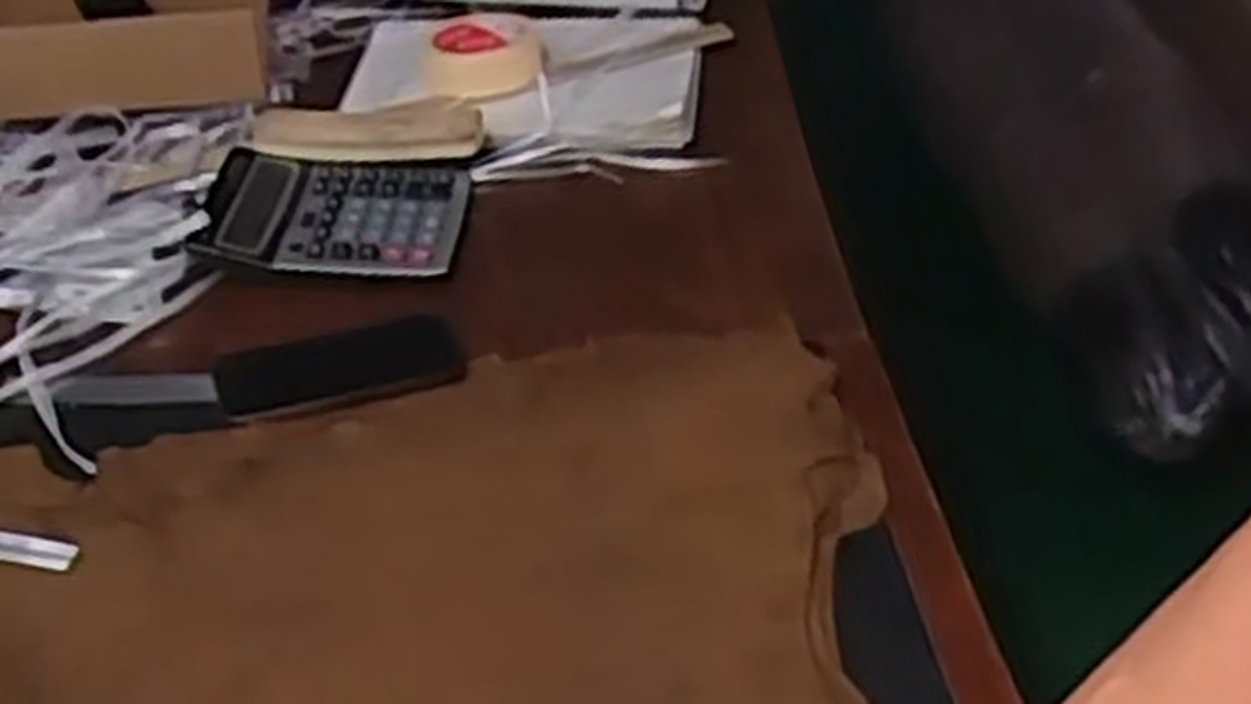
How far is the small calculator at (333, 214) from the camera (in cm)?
105.0
